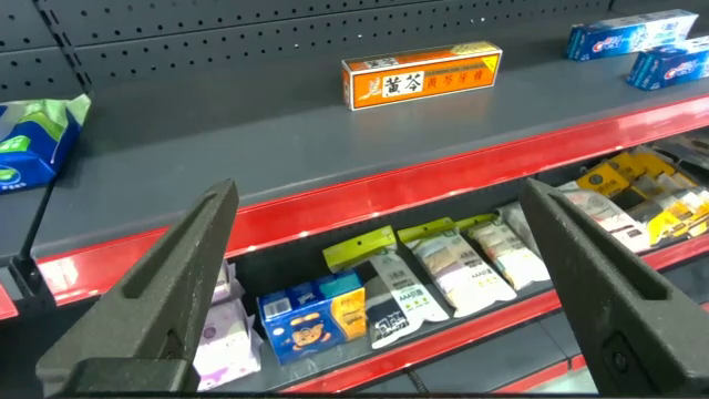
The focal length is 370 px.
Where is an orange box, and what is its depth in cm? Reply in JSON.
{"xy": [402, 77], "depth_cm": 41.0}
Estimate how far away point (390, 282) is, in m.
0.69
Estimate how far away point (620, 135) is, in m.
0.41
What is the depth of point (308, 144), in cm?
36.8
